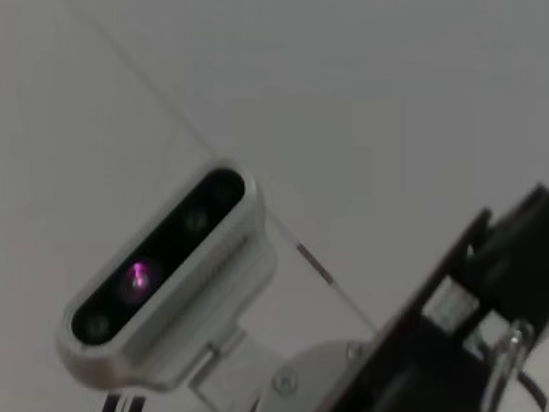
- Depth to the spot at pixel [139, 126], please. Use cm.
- 71.4cm
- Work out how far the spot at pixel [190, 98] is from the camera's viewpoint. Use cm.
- 71.5cm
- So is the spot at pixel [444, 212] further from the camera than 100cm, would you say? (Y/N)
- N
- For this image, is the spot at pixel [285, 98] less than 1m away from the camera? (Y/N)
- Y
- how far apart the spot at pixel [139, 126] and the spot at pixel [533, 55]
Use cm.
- 32.3cm
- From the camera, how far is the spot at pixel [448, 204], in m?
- 0.753m
